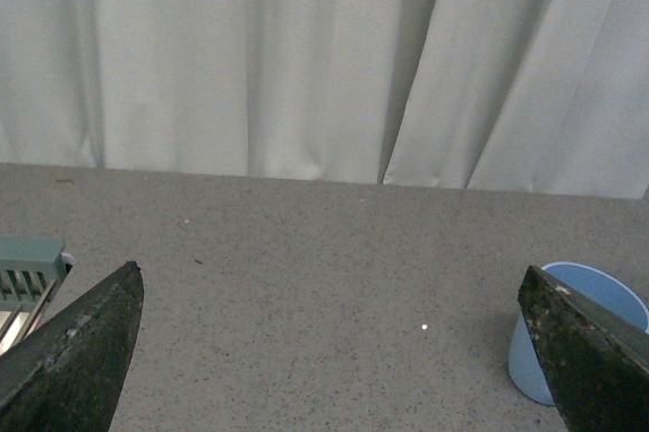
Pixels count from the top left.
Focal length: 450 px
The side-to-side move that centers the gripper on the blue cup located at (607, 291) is 25.7cm to the right.
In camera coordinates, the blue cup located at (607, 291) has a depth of 37.0cm.
